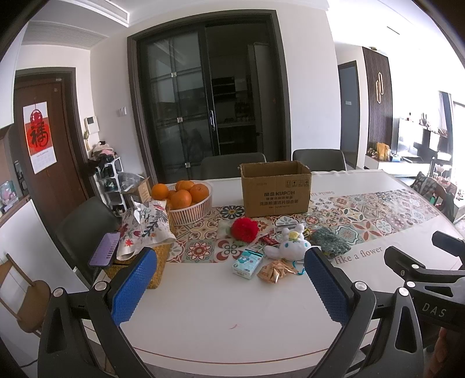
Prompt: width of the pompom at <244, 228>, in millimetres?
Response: Approx. 75 mm.

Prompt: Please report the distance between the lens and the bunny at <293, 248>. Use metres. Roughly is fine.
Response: Approx. 0.41 m.

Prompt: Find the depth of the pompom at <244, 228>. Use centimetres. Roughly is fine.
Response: Approx. 49 cm.

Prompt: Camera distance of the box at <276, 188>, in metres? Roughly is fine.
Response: Approx. 0.56 m.

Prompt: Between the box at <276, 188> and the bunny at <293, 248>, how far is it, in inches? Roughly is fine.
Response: Approx. 9 in.

